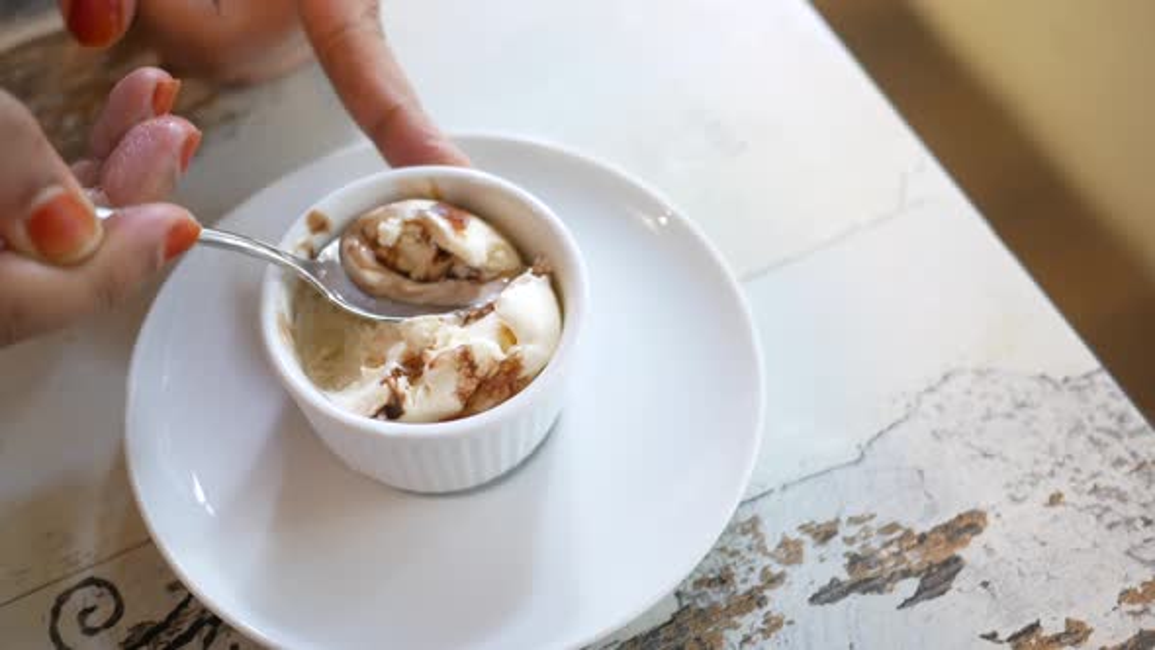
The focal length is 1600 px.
Judging by the image, how wide do you think the white ramekin at pixel column 453, row 437 is? [cm]
Answer:
8.7 cm
The spoon handle at pixel column 239, row 245 is how far from the camera? [cm]
Answer:
43.2 cm
